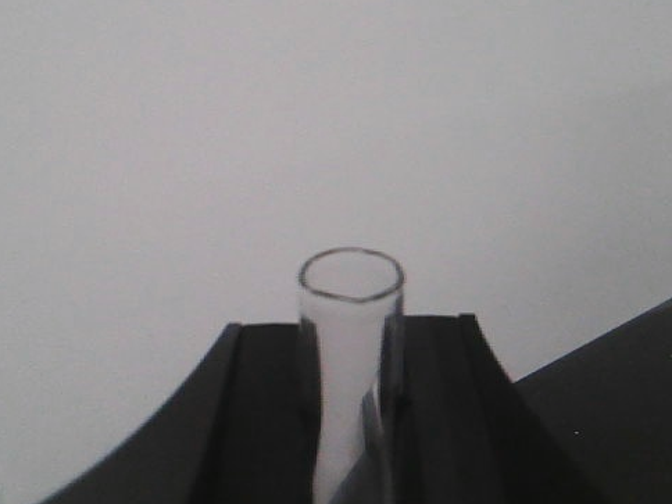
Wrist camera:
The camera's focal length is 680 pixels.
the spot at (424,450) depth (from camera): 0.086 m
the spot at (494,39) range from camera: 0.937 m
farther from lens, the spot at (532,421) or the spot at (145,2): the spot at (145,2)
